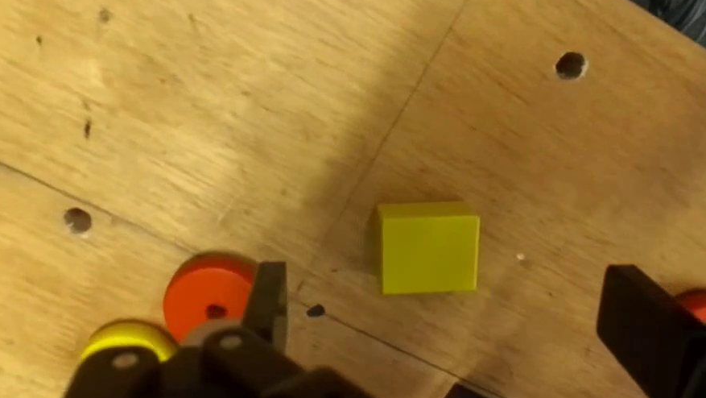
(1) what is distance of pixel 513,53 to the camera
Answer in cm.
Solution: 18.2 cm
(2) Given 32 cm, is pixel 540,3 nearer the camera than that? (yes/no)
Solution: yes
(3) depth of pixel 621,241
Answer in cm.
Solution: 20.4 cm
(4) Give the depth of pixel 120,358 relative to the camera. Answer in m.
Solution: 0.104 m
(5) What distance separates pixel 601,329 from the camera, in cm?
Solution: 16.3 cm
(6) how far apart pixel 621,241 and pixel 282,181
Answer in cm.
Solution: 11.7 cm
